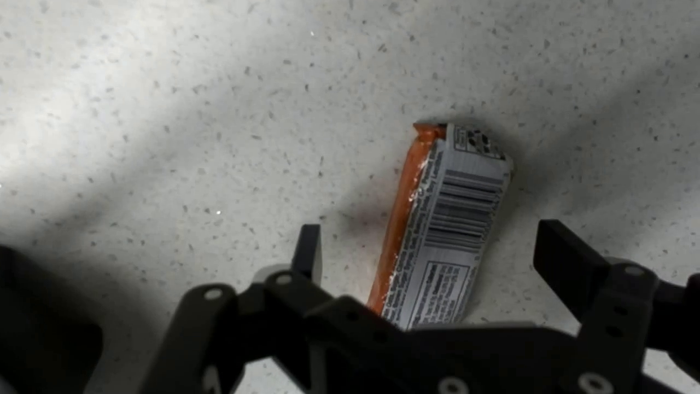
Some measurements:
Q1. point 669,61 vs point 606,248, which is further away
A1. Point 606,248

Q2. What distance separates point 118,83 from the camera (millimetres)? Roughly is fine.
A2. 154 mm

Q3. So is point 251,135 further from the camera than 70 mm, would you say? True or false?
A3. True

Q4. Please identify which of point 235,100 and point 225,295 is nearest the camera.
A4. Point 225,295

Q5. Taking depth into account, what's the distance between point 669,61 and the candy bar near 451,218 (millimetres)? Roughly is fine.
A5. 118 mm

Q6. Looking at this photo, what's the depth of the candy bar near 451,218 (millimetres)? Roughly is fine.
A6. 156 mm

